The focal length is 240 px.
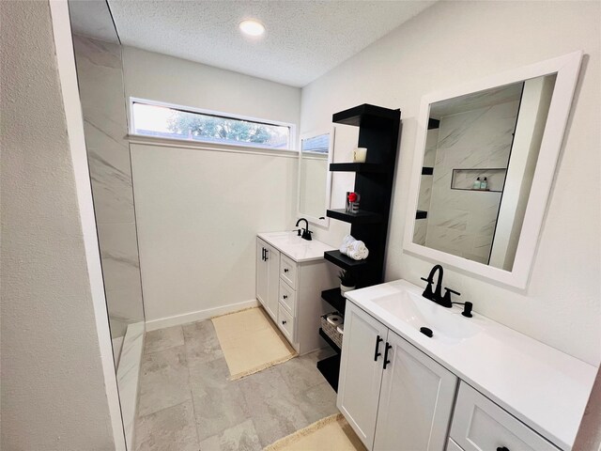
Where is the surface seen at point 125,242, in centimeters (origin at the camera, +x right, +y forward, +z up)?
(-151, 209, -15)

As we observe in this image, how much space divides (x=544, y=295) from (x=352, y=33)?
6.24 ft

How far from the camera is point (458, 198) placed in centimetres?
137

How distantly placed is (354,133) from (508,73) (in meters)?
1.05

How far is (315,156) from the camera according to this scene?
2.54 m

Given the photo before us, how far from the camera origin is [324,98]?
238cm

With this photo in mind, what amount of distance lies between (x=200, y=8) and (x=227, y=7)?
0.18m

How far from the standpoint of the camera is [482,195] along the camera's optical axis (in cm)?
127

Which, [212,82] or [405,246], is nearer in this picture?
[405,246]

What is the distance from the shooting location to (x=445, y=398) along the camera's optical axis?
3.00 ft

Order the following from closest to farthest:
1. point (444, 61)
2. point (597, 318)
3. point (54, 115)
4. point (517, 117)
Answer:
1. point (54, 115)
2. point (597, 318)
3. point (517, 117)
4. point (444, 61)

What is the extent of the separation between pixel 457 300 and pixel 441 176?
28.1 inches

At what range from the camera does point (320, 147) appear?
8.13 feet

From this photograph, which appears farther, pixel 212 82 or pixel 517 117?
pixel 212 82

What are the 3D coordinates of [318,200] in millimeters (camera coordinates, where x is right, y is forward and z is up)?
(192, 2543, 261)

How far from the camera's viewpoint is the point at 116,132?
1.96 meters

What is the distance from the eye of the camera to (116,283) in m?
2.00

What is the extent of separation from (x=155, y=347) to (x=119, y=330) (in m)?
0.33

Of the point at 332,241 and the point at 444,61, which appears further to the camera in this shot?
the point at 332,241

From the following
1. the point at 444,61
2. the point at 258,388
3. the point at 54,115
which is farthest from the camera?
the point at 258,388

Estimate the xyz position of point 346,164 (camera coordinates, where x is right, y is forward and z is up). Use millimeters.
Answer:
(306, 1600, 399)

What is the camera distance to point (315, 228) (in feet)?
8.59

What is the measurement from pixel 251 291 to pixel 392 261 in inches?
68.2
